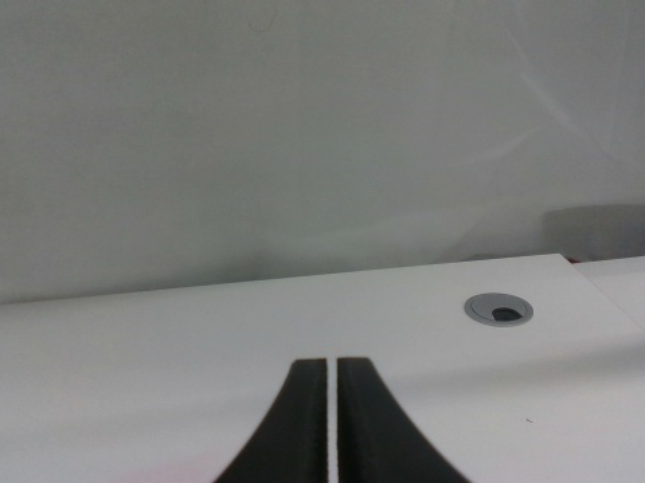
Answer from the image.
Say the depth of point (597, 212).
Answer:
Approximately 679 mm.
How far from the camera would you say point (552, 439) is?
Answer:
Looks like 379 mm.
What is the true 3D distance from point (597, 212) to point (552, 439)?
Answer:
~373 mm
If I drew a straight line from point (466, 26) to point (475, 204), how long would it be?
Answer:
About 179 mm, straight-line.
